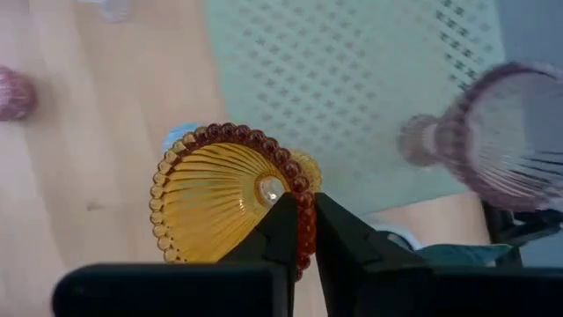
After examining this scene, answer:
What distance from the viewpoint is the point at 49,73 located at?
13.20 inches

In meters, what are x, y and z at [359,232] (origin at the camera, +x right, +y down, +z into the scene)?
(0.020, 0.019, 0.072)

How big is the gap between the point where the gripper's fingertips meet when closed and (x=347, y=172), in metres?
0.12

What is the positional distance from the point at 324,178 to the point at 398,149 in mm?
63

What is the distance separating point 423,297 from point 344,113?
191 millimetres

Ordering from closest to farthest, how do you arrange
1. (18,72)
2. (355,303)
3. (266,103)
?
(355,303) → (266,103) → (18,72)

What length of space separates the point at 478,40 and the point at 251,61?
0.18 metres

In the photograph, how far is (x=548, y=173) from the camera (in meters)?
0.13

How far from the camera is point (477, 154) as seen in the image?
136mm

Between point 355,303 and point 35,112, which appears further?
point 35,112

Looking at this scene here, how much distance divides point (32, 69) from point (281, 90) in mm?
321

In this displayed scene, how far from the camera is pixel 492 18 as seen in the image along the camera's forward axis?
8.68 inches

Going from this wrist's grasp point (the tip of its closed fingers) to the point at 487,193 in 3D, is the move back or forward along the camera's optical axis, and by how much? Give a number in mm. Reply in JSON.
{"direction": "forward", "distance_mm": 31}

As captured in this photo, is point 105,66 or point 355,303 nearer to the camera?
point 355,303

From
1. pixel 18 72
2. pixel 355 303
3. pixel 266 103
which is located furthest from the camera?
pixel 18 72

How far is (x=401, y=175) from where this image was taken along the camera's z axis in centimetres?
22.1

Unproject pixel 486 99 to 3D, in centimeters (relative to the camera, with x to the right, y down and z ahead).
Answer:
(10.0, -2.8, 13.7)

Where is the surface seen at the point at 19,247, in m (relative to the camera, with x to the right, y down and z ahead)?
(-0.314, 0.109, 0.340)

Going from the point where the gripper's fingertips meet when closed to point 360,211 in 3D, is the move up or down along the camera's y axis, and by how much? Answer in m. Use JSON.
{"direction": "down", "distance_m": 0.024}

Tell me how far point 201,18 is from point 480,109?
315 mm

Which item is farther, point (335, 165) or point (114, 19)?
point (114, 19)

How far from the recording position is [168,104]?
0.34 meters

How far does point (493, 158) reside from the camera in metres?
0.13

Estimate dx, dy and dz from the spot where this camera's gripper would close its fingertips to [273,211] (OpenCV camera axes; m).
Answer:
(-0.013, -0.002, -0.023)

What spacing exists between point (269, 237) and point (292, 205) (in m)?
0.02

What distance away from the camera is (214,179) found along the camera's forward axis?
0.424 feet

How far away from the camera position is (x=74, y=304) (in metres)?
0.03
